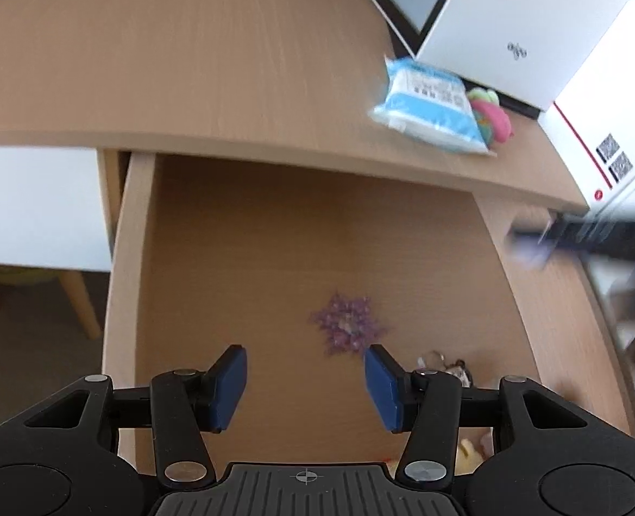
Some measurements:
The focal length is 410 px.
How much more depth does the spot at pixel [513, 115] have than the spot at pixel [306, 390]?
About 13.2 cm.
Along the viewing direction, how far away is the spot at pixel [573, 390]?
About 34.9 cm.
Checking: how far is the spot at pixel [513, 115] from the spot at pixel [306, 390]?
About 38.8 cm.
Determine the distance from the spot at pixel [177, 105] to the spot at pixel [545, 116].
About 43.9 cm.
